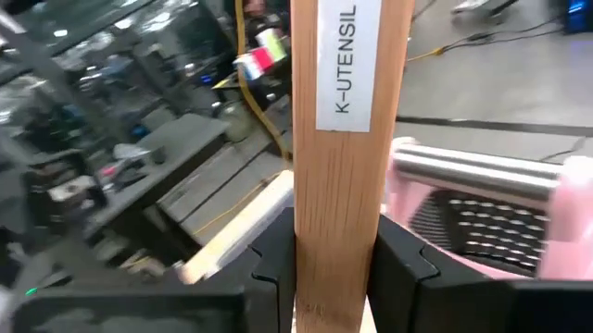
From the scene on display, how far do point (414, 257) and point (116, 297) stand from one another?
58 millimetres

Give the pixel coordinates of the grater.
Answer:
[482, 208]

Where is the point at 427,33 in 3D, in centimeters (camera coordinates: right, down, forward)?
(144.0, -153.5, 342.9)

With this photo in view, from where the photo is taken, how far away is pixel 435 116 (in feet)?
7.200

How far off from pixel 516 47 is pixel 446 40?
0.809 meters

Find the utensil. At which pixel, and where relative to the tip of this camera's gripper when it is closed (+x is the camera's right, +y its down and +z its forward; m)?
(338, 139), offset (-0.002, -0.025, -0.038)

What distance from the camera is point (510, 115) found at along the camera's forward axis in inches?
71.55

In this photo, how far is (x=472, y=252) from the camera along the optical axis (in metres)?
0.187

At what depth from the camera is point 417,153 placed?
0.197 metres

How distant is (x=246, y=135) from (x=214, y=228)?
4.966ft

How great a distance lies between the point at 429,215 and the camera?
22.6 cm

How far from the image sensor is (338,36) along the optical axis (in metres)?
0.062

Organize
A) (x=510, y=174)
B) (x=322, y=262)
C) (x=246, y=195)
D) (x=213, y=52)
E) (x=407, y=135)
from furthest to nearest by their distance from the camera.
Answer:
(x=213, y=52) > (x=246, y=195) > (x=407, y=135) > (x=510, y=174) > (x=322, y=262)

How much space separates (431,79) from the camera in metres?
2.644

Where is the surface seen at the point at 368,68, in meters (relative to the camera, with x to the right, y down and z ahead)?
(0.014, -0.021, 0.064)

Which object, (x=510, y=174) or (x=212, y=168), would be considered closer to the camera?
(x=510, y=174)

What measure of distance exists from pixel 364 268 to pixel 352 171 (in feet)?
0.097

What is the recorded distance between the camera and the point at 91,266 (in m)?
0.470

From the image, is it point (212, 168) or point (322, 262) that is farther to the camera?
point (212, 168)
